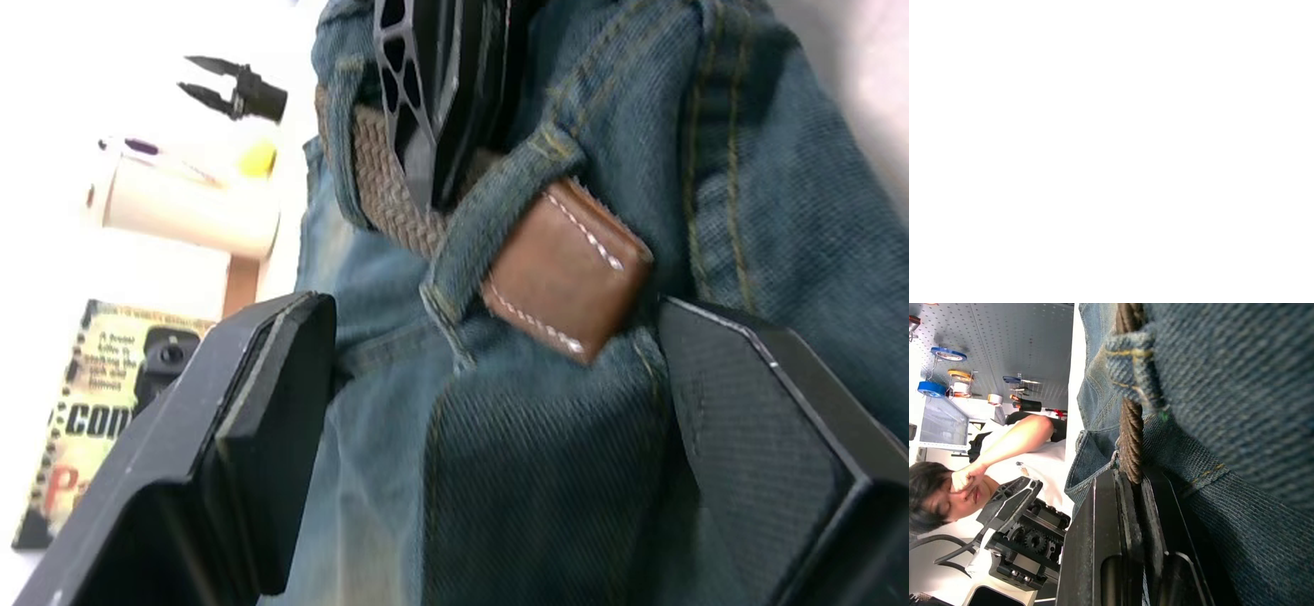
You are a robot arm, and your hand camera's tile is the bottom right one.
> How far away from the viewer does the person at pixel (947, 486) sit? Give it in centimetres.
around 71.8 centimetres
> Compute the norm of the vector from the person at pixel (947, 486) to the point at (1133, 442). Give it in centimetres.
around 81.2 centimetres
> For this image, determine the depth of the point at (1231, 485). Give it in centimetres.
around 7.8 centimetres
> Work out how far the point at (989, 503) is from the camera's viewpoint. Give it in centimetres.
around 20.8 centimetres
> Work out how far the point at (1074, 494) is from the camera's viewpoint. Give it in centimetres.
around 15.1 centimetres
